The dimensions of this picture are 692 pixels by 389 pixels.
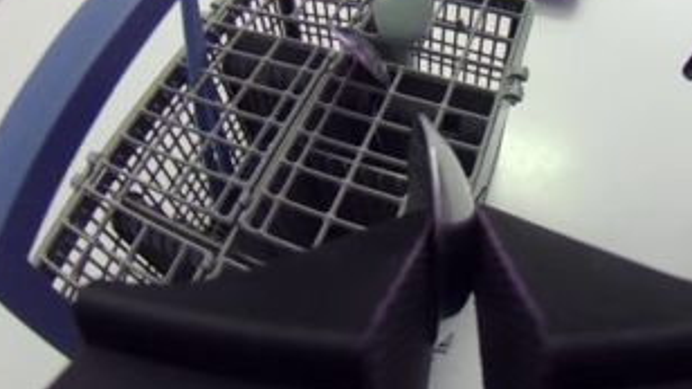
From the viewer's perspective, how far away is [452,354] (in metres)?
0.257

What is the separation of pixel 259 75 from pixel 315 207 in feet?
0.216

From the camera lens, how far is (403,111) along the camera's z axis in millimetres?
193

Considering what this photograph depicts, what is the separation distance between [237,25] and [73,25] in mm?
155

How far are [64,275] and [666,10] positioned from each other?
474mm

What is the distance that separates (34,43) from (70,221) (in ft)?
1.168

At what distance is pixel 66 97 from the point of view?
0.083 m

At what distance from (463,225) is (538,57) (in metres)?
0.302

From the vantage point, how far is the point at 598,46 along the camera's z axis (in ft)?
1.149

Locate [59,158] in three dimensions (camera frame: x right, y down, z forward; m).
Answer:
(-0.055, -0.004, 0.086)

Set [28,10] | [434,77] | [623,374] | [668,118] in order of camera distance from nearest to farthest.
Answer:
[623,374], [434,77], [668,118], [28,10]

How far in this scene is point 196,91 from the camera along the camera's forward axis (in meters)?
0.207

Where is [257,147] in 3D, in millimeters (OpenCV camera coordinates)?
(-33, -17, 188)

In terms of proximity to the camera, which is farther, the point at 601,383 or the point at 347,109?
the point at 347,109

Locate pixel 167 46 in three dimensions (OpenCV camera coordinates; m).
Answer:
(-0.156, -0.117, 0.404)

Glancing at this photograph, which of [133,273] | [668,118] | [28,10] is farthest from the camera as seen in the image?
[28,10]

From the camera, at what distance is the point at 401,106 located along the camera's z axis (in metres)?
0.193

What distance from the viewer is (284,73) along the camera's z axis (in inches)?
8.36

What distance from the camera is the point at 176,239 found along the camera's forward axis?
0.571 feet

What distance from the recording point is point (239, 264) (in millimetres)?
163

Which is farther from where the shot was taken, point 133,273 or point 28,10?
point 28,10

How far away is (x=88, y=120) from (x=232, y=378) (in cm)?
6.6

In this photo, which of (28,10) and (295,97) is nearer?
(295,97)
